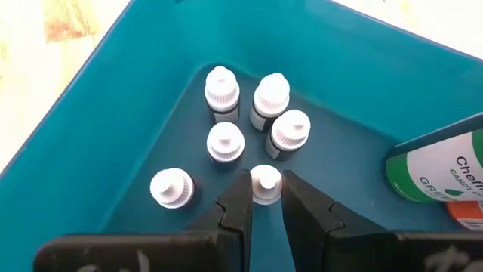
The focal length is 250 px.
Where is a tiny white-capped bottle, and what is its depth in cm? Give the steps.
Pixel: (287, 137)
Edges: (274, 121), (300, 148)
Size in the image = sqrt((300 - 274)**2 + (148 - 121)**2) = 37 px
Physical size ~ 1.7 cm
Distance from the camera = focal length * physical size / size in the image = 250 * 1.7 / 37 = 11.5 cm
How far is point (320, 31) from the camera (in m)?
0.109
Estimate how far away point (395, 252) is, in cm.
3.6
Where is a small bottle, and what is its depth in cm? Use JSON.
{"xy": [222, 88], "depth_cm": 11.2}
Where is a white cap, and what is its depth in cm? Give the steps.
Pixel: (171, 186)
Edges: (158, 202), (187, 173)
Size in the image = sqrt((187 - 158)**2 + (202 - 173)**2) = 41 px
Physical size ~ 1.6 cm
Distance from the camera = focal length * physical size / size in the image = 250 * 1.6 / 41 = 9.8 cm
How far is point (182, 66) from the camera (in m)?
0.146
